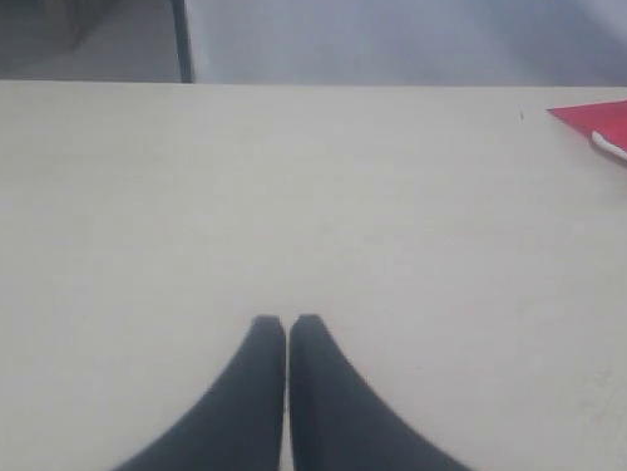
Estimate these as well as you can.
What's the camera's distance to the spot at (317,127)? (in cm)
About 56.7cm

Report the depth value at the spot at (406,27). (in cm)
About 87.4cm

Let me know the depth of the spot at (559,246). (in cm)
About 42.9cm

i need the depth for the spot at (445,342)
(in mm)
About 356mm

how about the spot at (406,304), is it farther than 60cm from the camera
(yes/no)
No

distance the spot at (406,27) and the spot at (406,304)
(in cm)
About 60.3cm

